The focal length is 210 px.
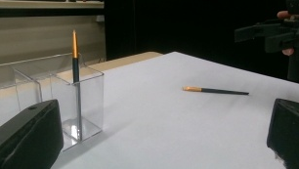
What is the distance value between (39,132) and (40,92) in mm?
150

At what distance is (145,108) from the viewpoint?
1.225ft

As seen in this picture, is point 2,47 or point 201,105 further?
point 2,47

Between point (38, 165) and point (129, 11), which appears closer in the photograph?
point (38, 165)

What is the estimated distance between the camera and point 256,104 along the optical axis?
1.418 feet

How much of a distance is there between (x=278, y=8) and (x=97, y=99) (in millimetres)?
1168

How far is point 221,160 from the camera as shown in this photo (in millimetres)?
268

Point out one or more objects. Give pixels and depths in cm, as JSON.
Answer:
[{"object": "box", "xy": [33, 98], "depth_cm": 20.0}]

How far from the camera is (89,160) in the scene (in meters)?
0.246

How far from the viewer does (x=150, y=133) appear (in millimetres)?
308

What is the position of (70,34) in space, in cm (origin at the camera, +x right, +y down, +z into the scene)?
(-64.8, -41.0, 174.0)

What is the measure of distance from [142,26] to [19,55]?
36.16 inches

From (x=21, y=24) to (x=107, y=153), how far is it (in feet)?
4.845

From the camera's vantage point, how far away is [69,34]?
1729mm

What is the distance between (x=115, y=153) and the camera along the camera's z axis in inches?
10.27

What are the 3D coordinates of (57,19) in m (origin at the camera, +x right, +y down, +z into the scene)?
(-0.701, -0.488, 1.601)

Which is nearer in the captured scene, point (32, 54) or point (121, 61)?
point (121, 61)

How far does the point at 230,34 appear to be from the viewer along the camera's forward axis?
1.284 m
